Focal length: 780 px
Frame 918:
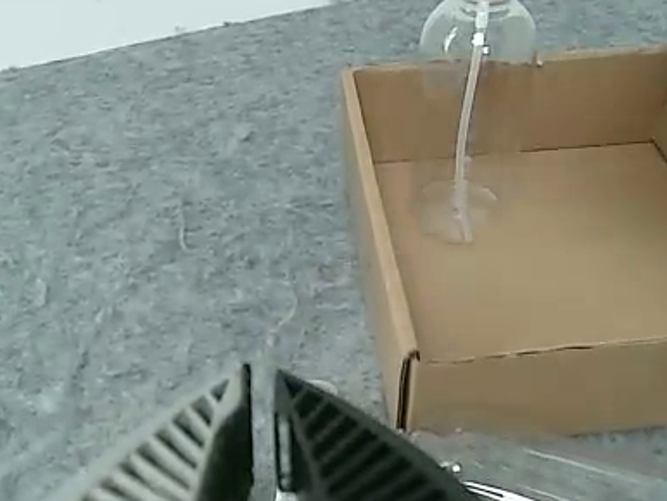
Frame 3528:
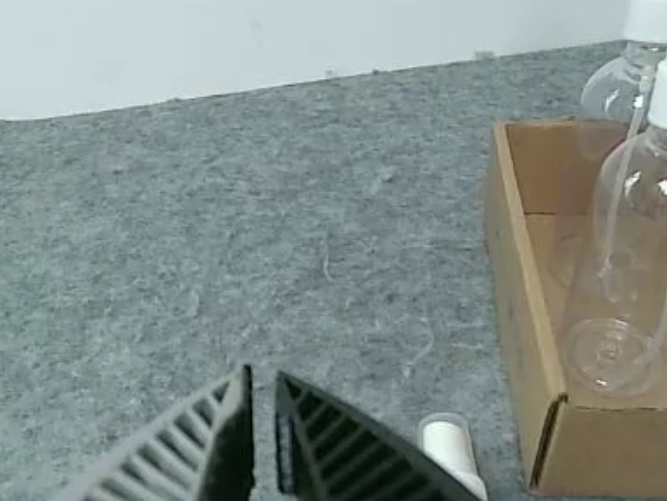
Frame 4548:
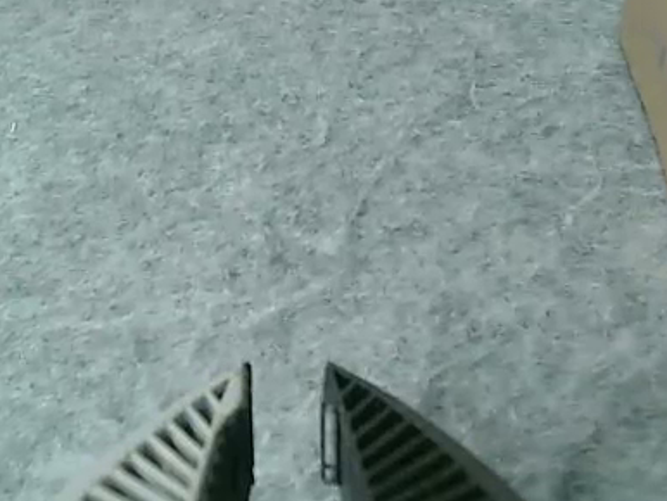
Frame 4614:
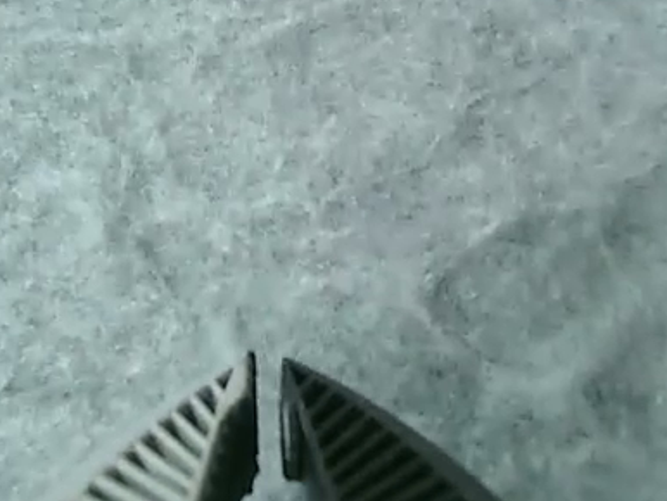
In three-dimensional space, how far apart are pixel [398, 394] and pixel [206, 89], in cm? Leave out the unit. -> 8.8
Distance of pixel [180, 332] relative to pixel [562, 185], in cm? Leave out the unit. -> 9.1
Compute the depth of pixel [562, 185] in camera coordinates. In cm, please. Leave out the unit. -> 17.4
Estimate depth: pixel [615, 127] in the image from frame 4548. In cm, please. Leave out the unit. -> 28.0
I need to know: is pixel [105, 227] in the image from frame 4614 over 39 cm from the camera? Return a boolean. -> false
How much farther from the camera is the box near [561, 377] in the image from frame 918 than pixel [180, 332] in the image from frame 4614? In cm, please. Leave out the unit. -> 8.4
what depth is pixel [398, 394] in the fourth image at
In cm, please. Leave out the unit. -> 16.2
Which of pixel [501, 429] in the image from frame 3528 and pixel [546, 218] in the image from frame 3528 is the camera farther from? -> pixel [546, 218] in the image from frame 3528
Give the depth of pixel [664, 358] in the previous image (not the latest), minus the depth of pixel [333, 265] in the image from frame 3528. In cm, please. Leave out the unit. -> -10.1
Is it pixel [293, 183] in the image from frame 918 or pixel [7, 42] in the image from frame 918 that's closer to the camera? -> pixel [293, 183] in the image from frame 918
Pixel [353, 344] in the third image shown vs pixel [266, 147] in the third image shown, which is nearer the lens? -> pixel [353, 344] in the third image shown
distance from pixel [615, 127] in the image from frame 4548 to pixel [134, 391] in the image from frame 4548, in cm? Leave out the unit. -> 18.9
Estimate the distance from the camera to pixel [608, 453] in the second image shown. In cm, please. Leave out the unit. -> 22.0
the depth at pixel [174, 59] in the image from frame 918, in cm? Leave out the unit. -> 49.3
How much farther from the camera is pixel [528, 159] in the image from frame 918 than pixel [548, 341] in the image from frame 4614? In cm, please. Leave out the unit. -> 25.2
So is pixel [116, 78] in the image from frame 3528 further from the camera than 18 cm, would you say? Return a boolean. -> true
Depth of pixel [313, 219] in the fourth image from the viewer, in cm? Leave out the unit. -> 17.8
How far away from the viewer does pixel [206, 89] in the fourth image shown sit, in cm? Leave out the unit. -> 19.2
